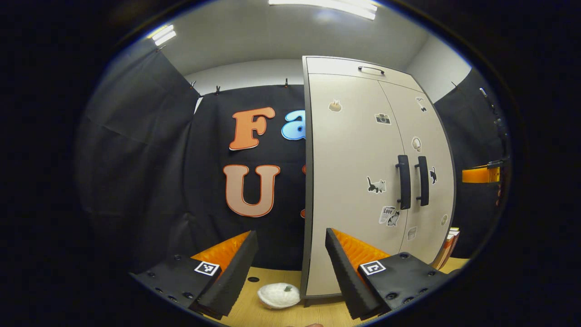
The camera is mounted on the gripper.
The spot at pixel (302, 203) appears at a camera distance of 30.3 in.
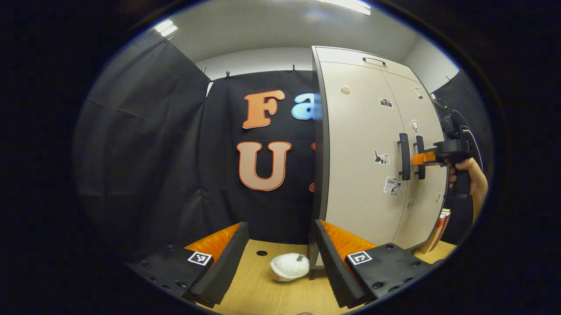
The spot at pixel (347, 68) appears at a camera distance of 14.7 in.
